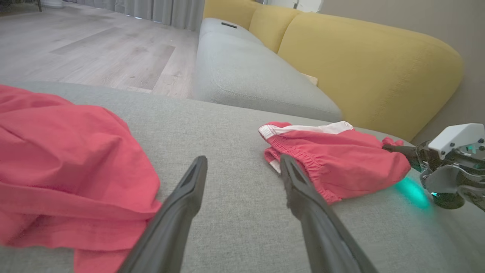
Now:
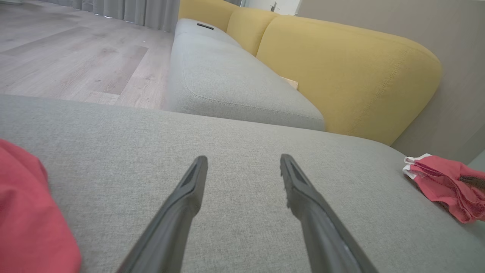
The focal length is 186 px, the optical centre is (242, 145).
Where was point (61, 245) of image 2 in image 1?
[148, 173]
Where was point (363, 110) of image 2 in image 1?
[380, 105]
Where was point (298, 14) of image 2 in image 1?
[321, 11]
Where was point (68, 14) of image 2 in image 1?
[103, 16]
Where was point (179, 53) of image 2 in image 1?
[206, 51]
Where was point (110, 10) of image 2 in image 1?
[139, 11]
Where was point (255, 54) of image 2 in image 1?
[277, 52]
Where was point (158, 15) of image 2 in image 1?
[183, 15]
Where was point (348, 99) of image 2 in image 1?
[366, 94]
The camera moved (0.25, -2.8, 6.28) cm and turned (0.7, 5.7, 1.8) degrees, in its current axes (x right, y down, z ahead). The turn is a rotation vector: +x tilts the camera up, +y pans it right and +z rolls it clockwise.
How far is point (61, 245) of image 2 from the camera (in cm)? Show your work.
Match in image 1: (148, 173)
Lens distortion: too large to triangulate
Depth: about 10.5 cm
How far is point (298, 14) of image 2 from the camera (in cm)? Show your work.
Match in image 1: (321, 11)
Lens distortion: small
Corrected for the turn = (321, 11) rotated by (-0.7, -5.7, -1.8) degrees = (295, 17)
Shift in x = 295 - 298 = -3 px, too small to triangulate
Depth: about 156.8 cm
